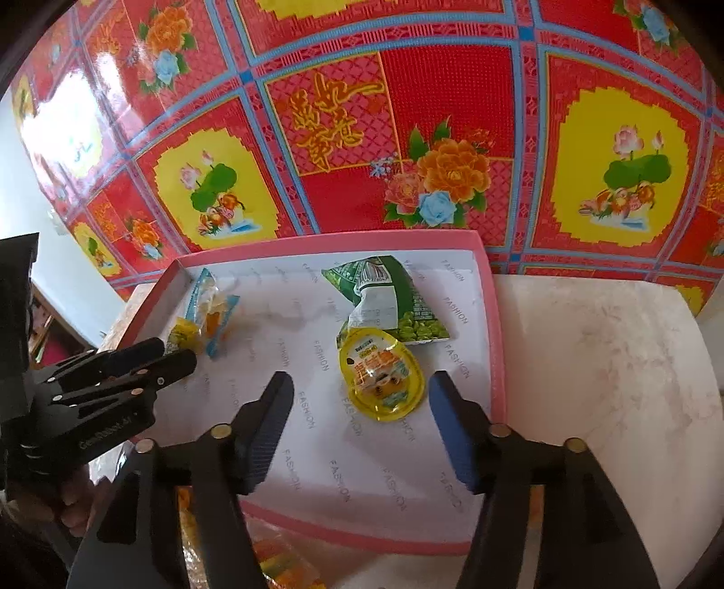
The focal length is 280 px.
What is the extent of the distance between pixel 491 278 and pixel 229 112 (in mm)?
181

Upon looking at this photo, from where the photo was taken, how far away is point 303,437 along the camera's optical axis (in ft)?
0.44

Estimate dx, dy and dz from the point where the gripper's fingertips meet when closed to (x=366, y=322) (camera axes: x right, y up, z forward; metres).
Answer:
(0.001, 0.027, 0.007)

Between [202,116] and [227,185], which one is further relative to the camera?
[227,185]

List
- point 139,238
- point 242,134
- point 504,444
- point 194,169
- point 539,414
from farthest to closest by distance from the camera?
point 139,238 > point 194,169 > point 242,134 > point 539,414 > point 504,444

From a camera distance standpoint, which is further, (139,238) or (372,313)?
(139,238)

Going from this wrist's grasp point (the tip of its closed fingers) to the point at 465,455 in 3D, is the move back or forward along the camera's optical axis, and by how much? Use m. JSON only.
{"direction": "back", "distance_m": 0.061}

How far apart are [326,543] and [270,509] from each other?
51mm

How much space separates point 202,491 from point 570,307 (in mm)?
203

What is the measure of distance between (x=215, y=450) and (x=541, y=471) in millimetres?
91

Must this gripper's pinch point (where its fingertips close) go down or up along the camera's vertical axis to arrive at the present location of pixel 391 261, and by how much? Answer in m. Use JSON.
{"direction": "up", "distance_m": 0.060}

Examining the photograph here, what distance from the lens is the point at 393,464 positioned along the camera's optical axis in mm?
116

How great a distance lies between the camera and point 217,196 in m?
0.18

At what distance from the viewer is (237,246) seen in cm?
21.6

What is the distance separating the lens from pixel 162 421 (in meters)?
0.15

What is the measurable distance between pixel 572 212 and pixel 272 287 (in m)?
0.22

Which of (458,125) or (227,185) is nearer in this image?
(458,125)

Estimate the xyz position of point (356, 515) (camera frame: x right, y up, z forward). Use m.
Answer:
(-0.003, -0.098, 0.102)

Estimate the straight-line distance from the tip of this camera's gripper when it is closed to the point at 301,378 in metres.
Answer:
0.05

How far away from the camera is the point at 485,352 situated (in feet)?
0.46

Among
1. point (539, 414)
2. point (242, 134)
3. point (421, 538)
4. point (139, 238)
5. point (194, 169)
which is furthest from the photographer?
point (139, 238)

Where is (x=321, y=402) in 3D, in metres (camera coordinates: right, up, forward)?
(-0.022, -0.054, 0.145)

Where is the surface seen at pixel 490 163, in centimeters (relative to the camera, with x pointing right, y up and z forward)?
(7.1, 7.7, 12.8)

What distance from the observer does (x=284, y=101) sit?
0.394ft

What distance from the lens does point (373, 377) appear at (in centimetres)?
12.6

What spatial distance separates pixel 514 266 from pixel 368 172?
12.1 cm

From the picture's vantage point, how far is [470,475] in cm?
6.1
